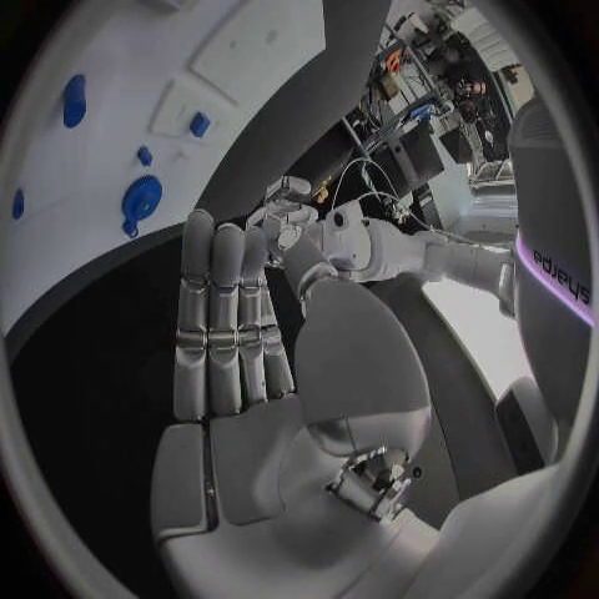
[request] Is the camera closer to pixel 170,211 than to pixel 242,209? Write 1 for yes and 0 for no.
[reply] 1
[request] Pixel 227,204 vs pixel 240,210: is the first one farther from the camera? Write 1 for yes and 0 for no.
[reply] 0
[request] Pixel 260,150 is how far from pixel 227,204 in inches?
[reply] ~7 in.
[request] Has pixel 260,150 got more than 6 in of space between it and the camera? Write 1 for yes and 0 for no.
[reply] 1
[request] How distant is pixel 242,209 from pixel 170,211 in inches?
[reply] ~15 in.
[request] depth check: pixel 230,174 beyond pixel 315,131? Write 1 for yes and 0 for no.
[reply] 0
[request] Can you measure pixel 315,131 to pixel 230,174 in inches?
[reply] ~14 in.
